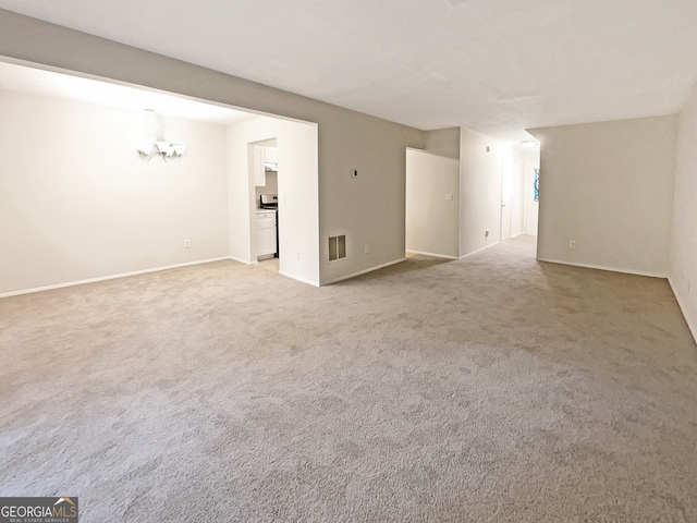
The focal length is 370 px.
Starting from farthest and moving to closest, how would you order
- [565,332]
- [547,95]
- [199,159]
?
[199,159] → [547,95] → [565,332]

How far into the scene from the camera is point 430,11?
2.46m

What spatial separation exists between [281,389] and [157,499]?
991 mm

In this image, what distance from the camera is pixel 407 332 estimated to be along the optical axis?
349 cm

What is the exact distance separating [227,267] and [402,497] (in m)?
5.39

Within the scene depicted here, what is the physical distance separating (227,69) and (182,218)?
3.50 metres

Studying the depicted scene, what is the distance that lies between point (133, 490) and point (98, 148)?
17.2ft

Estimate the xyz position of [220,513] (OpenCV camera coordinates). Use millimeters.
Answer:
(-531, 1046, 1536)

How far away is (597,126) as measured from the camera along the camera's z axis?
19.8ft

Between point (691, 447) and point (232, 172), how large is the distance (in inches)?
267

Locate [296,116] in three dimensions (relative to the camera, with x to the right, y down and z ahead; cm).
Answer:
(-63, -177, 451)

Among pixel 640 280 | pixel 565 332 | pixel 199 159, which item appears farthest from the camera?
pixel 199 159

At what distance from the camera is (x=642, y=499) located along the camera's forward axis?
1581 mm

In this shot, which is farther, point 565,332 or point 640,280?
point 640,280

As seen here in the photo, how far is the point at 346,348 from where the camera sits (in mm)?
3168

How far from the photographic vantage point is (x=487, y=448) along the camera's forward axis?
6.31 feet

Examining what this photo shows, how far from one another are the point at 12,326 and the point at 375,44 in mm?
4332

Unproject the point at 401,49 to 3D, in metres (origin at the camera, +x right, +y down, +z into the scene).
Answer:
(0.44, -1.77, 3.08)

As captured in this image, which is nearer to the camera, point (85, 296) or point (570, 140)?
point (85, 296)

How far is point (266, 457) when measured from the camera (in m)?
1.87

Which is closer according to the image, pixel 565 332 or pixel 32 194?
pixel 565 332

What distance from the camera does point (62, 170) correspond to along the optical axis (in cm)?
505

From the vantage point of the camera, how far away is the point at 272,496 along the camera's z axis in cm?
162
